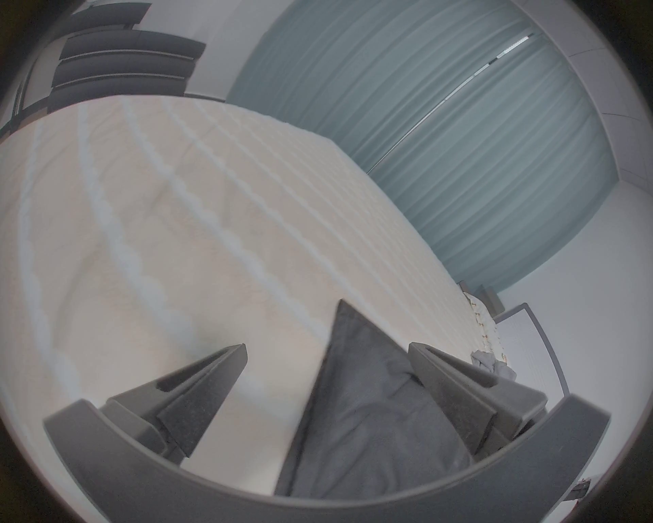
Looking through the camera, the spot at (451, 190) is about 1.08 m away.
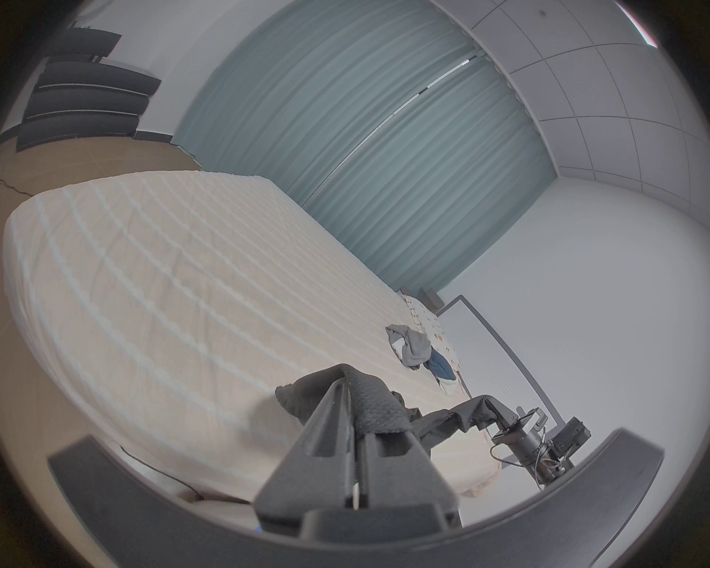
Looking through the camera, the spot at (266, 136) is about 1.30 m away.
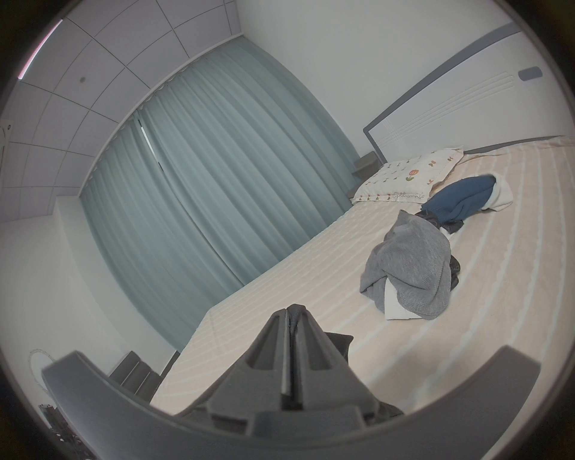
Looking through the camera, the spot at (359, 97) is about 0.87 m away.
